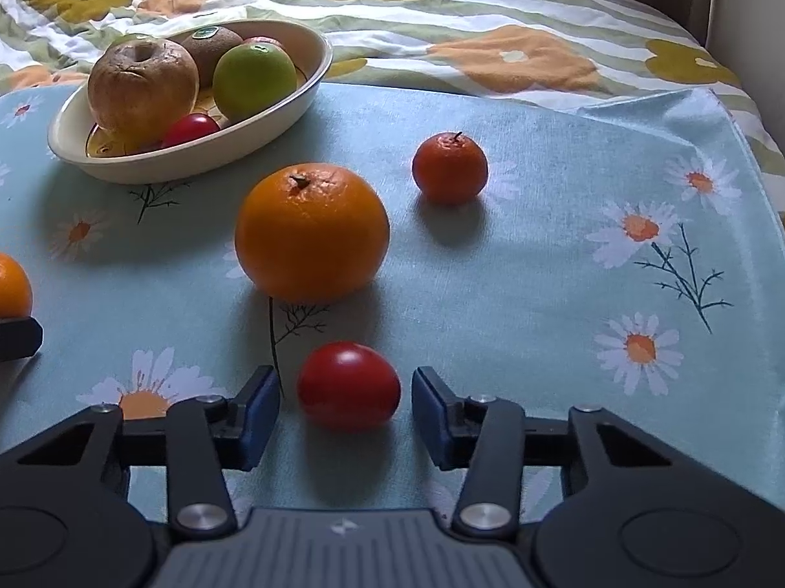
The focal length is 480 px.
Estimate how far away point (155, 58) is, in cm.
25.4
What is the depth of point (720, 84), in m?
0.592
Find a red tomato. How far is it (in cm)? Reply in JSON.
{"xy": [348, 389], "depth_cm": 13.2}
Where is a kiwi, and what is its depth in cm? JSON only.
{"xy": [208, 42], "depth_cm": 32.1}
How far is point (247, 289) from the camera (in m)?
0.210
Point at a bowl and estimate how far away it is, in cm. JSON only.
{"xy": [72, 129], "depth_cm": 29.5}
